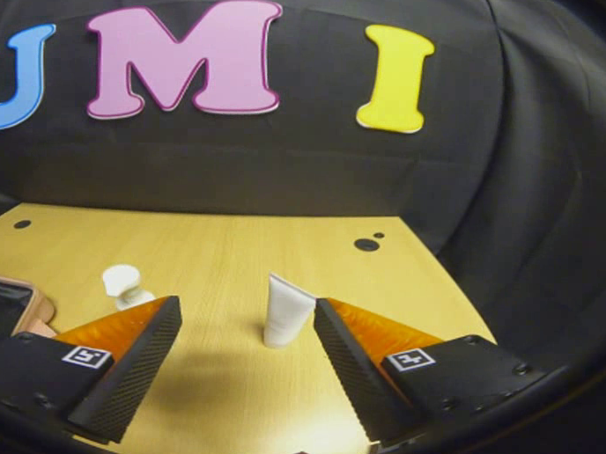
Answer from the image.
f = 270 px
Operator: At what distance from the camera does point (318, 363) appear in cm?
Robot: 30.6 cm
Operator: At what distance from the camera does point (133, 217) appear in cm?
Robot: 52.0 cm
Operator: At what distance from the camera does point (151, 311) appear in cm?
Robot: 11.7 cm
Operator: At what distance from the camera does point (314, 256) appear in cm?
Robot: 51.5 cm
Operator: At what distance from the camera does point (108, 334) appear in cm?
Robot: 8.1 cm
